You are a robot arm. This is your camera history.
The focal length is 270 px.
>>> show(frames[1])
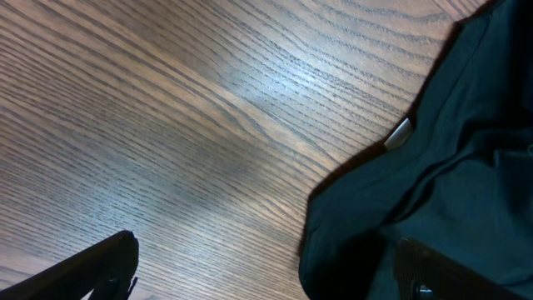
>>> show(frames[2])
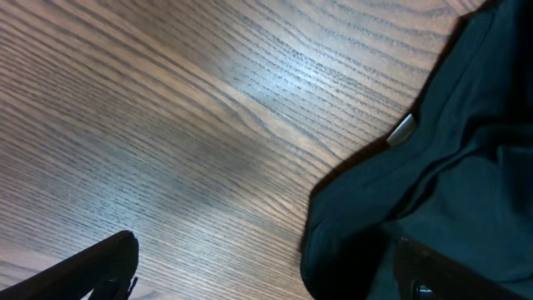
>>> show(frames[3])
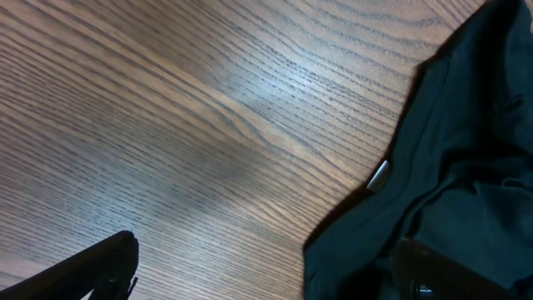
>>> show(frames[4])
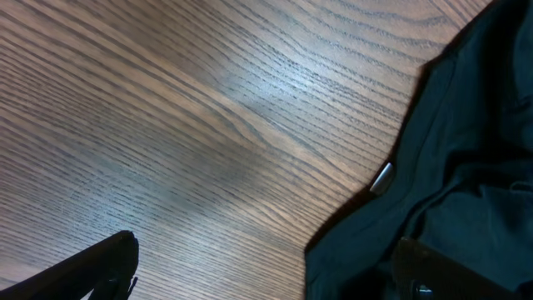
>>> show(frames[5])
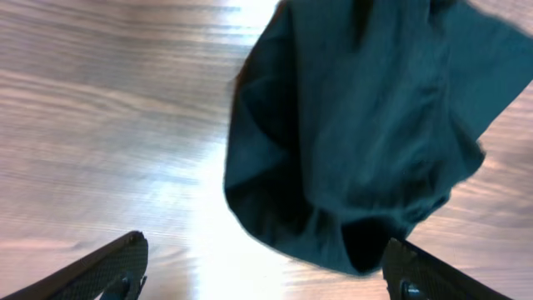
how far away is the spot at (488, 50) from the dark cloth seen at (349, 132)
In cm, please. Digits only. 13.7
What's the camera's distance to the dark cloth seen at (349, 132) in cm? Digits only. 16.4
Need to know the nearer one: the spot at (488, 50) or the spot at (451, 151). spot at (451, 151)
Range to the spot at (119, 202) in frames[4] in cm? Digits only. 17.5
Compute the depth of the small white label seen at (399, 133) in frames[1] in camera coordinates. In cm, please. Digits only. 20.3
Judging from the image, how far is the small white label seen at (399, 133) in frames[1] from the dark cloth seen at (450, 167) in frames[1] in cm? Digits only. 5.7
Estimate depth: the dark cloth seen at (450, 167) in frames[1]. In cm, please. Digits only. 21.7
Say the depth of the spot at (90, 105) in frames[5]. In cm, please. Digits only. 20.9
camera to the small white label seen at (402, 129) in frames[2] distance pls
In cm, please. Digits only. 20.2
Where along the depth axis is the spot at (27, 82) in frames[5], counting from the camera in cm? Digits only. 19.5
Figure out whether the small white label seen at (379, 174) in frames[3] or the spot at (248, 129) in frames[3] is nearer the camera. spot at (248, 129) in frames[3]
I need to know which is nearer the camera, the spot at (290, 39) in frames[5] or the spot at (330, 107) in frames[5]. spot at (330, 107) in frames[5]
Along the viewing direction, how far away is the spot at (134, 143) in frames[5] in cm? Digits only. 22.8
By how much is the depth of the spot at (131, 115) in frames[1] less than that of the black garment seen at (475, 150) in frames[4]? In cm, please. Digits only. 4.9
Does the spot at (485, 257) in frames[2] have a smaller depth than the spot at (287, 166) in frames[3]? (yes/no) No
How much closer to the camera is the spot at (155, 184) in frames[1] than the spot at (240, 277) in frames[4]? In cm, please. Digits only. 3.0
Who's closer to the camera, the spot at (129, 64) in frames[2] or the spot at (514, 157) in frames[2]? spot at (129, 64) in frames[2]
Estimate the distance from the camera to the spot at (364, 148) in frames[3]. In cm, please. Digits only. 20.4
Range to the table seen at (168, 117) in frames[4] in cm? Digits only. 16.6
